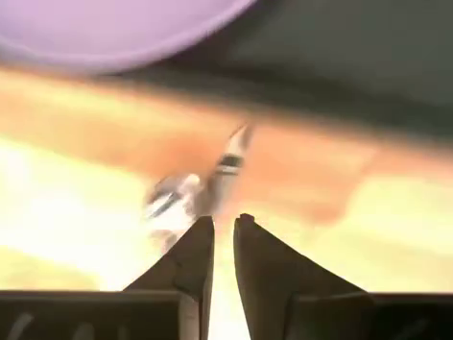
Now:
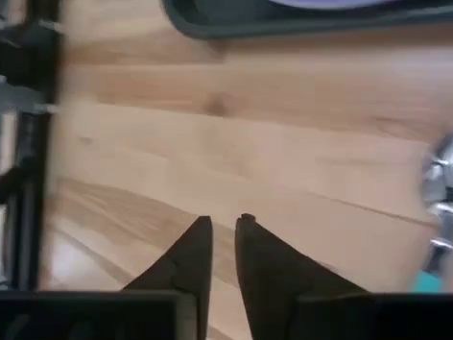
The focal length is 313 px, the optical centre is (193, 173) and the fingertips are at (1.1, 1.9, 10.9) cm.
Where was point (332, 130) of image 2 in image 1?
[73, 161]
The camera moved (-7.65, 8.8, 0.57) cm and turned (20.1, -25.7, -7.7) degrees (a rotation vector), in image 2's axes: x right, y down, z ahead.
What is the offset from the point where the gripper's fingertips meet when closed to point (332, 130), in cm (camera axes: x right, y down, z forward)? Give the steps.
In image 1: (73, 161)
Lens distortion: small
With the camera's turn undone = (73, 161) rotated by (-20.1, 25.7, 7.7) degrees = (213, 266)
Disparity in y = 266 - 130 = 136 px
Pixels from centre = 266 - 173 = 93 px
Depth = (focal length * move down - pixels from centre * move ahead) / disparity = (313 * 8.8 - 93 * 0.57) / 136 = (2754.4 - 53.01) / 136 = 2701.39 / 136 = 19.9 cm
Right of the camera = (x - centre x) * depth / focal length = (332 - 193) * 19.9 / 313 = 8.8 cm
Down from the camera = (y - centre y) * depth / focal length = (130 - 173) * 19.9 / 313 = -2.7 cm
From the fingertips = (right, down, depth) - fingertips = (8.8, -2.7, 19.9) - (1.1, 1.9, 10.9) = (7.7, -4.6, 9.0) cm
Between the fingers? no
